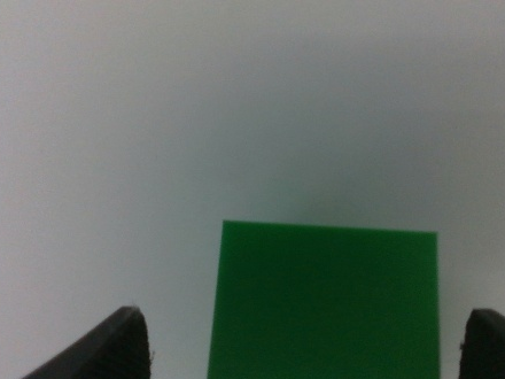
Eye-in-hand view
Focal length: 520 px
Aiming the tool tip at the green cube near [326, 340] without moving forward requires 6 millimeters to the right and 2 millimeters up.
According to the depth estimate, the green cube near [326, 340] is 119 millimeters from the camera.
